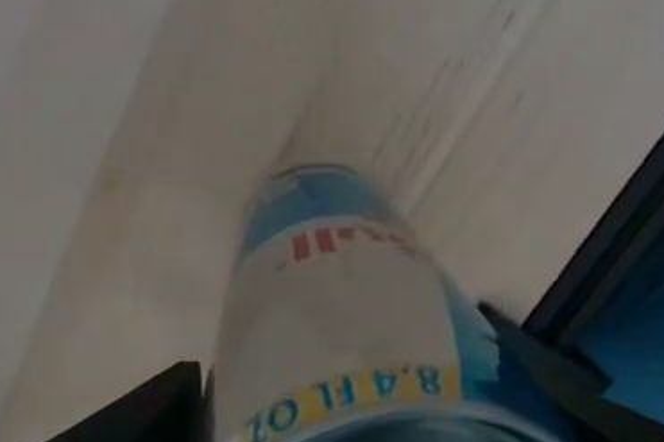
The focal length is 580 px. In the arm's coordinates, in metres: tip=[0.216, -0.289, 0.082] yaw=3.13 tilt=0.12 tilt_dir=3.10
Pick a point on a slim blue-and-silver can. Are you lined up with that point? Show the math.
Slim blue-and-silver can: pixel (355, 326)
Spot straight below the gripper: (358, 394)
Offset right in the image ≈ -0.005 m
Offset up in the image ≈ 0.023 m
Image right, in the arm's axes = (cos(yaw), sin(yaw)) = (cos(3.13), sin(3.13)) = (-1.000, 0.012)
Image up, in the arm's axes = (-sin(yaw), cos(yaw)) = (-0.012, -1.000)
Move = offset right × image right + offset up × image up = -0.005 × (-1.000, 0.012) + 0.023 × (-0.012, -1.000) = (0.005, -0.023) m
Goal = tip + move = (0.216, -0.289) + (0.005, -0.023) = (0.221, -0.312) m
Length of the move = √(0.005² + (-0.023)²) = 0.024 m
Lined up (within 0.02 m)? 0.024 ≥ 0.02, so no
